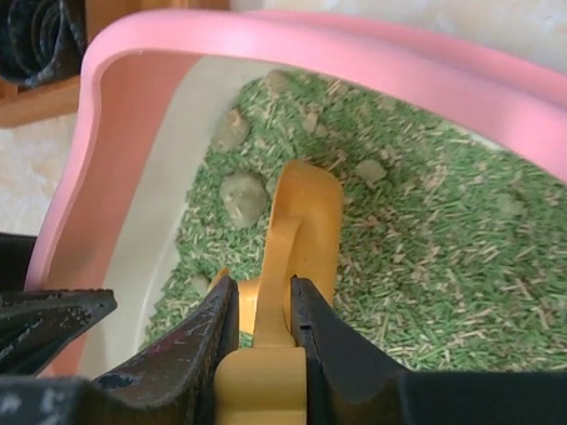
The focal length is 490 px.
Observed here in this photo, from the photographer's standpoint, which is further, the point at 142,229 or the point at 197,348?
the point at 142,229

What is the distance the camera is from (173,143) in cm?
27.9

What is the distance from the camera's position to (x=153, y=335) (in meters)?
0.329

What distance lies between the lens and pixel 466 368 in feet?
0.774

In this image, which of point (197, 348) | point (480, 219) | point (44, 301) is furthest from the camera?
point (480, 219)

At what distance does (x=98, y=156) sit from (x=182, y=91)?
0.060 meters

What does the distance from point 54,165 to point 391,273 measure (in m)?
0.324

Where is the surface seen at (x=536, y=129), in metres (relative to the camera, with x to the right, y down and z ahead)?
(0.068, -0.022, 0.131)

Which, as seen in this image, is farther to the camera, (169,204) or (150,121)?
(169,204)

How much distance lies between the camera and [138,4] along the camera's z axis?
38.4cm

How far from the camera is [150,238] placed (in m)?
0.304

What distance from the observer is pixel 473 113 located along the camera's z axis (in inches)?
5.41

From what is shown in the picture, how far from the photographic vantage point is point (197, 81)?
26.2cm

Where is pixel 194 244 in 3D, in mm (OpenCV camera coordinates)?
(-58, 21, 318)

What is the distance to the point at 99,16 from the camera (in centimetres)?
35.2

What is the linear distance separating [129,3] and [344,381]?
0.386 meters

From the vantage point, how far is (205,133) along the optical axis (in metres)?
0.298

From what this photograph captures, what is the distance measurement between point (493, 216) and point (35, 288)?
23.1 cm

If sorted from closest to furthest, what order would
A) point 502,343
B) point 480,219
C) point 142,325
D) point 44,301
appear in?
point 44,301
point 502,343
point 480,219
point 142,325

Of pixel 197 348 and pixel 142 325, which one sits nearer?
pixel 197 348

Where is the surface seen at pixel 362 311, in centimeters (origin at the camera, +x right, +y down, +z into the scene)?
(4.1, 5.2, 25.6)

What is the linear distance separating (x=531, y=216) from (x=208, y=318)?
20.0cm

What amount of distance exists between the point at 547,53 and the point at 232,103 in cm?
17.4
